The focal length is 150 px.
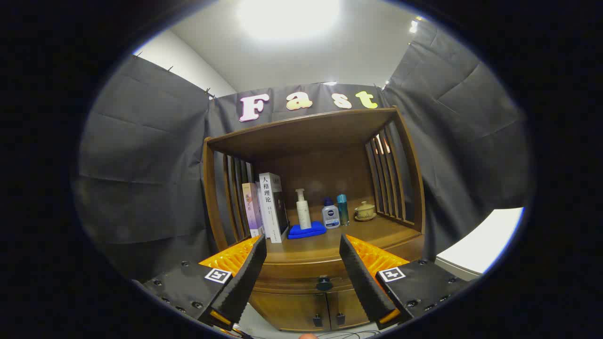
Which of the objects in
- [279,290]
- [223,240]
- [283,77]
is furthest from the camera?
[283,77]

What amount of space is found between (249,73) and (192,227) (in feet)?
7.46

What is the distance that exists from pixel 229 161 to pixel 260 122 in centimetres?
82.8

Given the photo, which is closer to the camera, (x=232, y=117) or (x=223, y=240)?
(x=223, y=240)

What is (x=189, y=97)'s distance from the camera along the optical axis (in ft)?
2.89

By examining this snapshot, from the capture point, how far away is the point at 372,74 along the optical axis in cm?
168.5

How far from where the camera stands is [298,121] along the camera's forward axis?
0.37 metres

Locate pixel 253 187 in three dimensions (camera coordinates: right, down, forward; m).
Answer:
(-0.173, 0.044, 0.504)

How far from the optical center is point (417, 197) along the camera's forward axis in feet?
1.03

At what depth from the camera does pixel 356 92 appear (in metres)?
1.28

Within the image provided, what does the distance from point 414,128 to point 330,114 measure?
114.4 centimetres

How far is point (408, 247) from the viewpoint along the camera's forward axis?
0.28 metres

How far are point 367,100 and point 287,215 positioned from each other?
1.40 meters

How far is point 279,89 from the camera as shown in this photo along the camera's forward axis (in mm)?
1299

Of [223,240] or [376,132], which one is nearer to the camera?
[223,240]

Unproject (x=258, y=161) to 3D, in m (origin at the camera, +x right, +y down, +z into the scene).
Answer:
(-0.213, -0.075, 0.693)

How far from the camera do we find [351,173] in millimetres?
664

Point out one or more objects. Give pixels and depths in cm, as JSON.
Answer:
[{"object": "lidded cup", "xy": [365, 210], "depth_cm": 54.3}, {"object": "wooden cabinet", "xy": [306, 263], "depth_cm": 29.8}]
